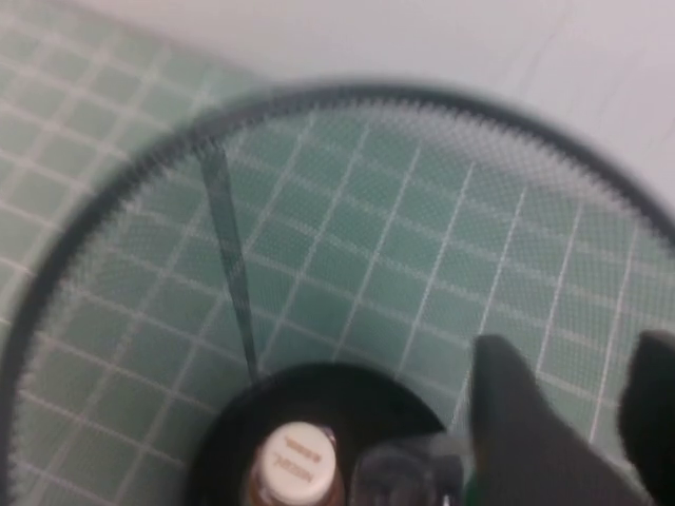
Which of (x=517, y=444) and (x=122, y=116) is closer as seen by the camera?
(x=517, y=444)

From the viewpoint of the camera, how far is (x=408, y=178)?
1.848ft

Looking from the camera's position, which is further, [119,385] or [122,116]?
[122,116]

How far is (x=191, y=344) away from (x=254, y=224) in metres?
0.116

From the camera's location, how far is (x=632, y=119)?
409 millimetres

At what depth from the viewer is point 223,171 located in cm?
56.6

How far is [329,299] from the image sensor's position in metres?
0.517

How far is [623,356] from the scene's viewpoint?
0.343ft

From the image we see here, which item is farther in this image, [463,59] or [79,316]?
[79,316]

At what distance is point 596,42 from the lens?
371 millimetres

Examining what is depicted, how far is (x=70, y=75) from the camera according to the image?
60.2 cm

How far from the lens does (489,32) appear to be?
0.394 metres

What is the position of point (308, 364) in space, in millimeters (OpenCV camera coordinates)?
(-19, 70, 459)

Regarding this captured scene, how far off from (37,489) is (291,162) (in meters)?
0.324

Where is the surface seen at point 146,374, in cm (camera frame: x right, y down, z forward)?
(-14.1, 8.1, 48.0)

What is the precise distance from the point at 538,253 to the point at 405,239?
0.369ft

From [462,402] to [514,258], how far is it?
0.135 m

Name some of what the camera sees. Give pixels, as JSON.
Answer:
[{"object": "beige cap", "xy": [296, 456]}, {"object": "basket", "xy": [126, 189]}]
